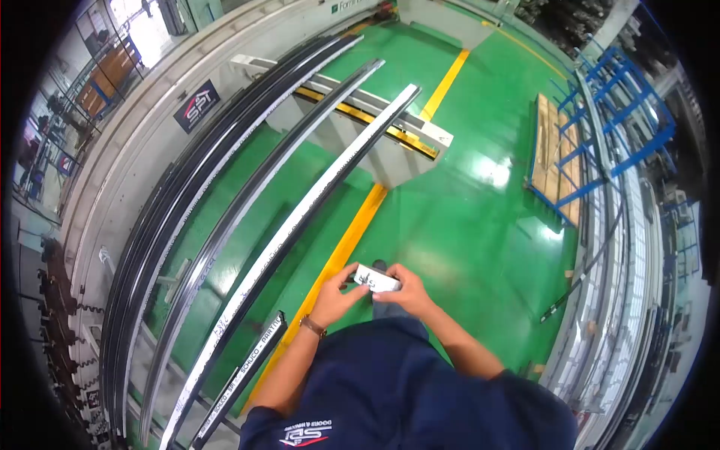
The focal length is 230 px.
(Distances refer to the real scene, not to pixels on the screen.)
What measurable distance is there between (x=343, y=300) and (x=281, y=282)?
1161 mm

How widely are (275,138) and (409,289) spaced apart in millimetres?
1690

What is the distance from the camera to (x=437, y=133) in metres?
0.991

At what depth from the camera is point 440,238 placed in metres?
1.450

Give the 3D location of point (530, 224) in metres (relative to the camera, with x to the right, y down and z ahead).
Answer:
(1.556, -0.028, 1.781)

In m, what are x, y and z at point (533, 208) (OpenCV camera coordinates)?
(1.650, -0.178, 1.832)

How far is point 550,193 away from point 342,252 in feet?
7.068

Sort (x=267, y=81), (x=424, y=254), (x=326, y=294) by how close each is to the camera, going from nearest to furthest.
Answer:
(x=326, y=294) < (x=267, y=81) < (x=424, y=254)

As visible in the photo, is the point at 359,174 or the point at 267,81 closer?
the point at 267,81

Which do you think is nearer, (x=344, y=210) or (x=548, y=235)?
(x=344, y=210)

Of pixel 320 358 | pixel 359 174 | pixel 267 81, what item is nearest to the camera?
pixel 320 358

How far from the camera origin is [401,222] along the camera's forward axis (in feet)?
5.416

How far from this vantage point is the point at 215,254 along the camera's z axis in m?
0.753

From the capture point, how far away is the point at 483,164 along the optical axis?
1.981m

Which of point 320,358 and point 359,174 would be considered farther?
point 359,174

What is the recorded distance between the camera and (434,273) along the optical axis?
1.449 meters

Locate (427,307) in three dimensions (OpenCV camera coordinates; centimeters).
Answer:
(12.8, 16.7, 45.1)

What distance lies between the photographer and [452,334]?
407 millimetres

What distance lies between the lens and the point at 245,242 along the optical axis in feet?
5.619

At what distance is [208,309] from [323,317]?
5.292 feet

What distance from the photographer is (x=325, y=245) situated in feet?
5.002

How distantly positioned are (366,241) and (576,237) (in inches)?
89.54

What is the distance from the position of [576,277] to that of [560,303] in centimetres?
35.7
